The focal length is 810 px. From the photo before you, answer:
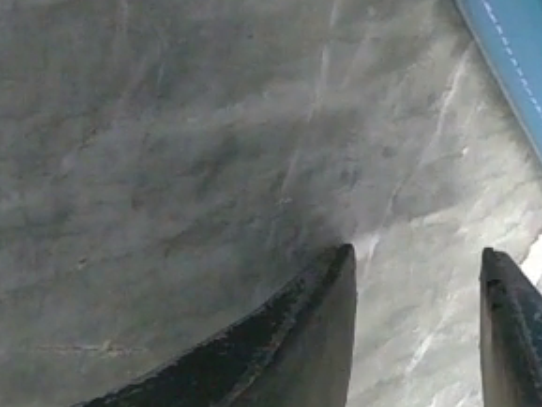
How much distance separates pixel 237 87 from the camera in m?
0.121

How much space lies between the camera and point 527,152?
0.162 m

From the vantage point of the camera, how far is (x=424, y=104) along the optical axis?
0.461ft

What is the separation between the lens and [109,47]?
0.110 m

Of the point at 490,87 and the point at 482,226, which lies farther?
the point at 482,226

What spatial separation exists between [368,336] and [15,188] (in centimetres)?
8.2

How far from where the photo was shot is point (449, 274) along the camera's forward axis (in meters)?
0.172

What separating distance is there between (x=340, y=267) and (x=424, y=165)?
3.1 centimetres

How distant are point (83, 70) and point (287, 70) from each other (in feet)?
0.097

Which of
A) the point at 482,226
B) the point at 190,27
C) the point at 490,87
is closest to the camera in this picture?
the point at 190,27

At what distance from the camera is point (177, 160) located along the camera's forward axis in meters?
0.124

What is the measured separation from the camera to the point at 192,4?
111mm

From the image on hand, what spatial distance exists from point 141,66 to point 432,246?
0.251ft

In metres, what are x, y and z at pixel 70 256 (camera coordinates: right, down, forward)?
(-0.028, 0.007, 0.125)

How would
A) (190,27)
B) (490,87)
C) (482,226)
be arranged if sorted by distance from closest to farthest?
(190,27) < (490,87) < (482,226)

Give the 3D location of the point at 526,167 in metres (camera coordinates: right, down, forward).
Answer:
(0.054, -0.007, 0.165)

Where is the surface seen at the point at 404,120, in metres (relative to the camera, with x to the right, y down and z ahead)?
(0.024, -0.014, 0.141)

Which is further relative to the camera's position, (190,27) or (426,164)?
(426,164)

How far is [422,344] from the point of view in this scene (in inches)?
7.19

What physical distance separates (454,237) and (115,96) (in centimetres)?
8.1

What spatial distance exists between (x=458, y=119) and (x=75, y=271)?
0.229 feet

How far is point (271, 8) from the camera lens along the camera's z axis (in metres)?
0.117
